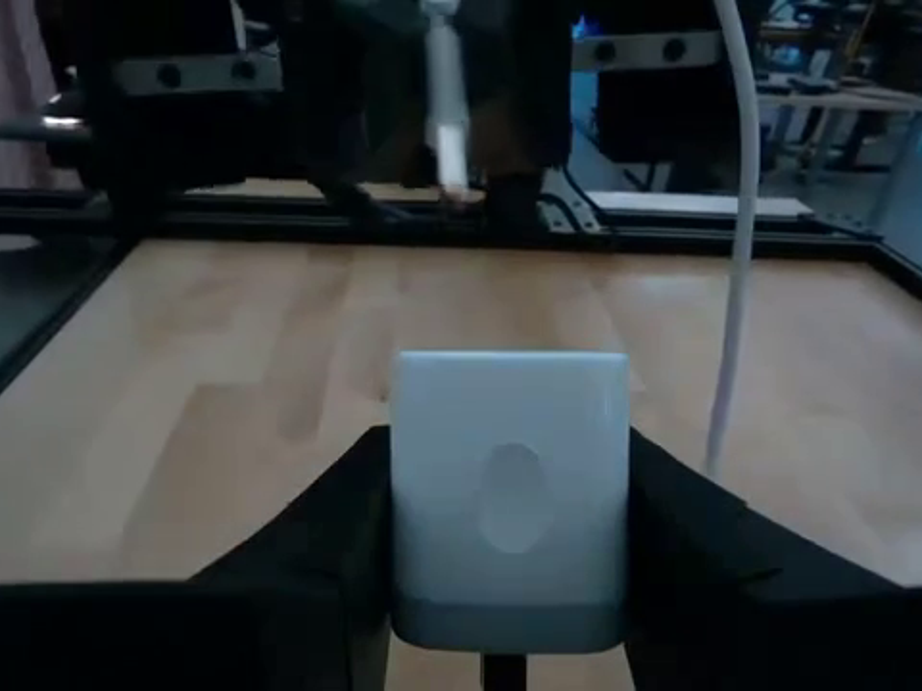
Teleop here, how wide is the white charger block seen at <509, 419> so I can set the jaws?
about 3.1 centimetres

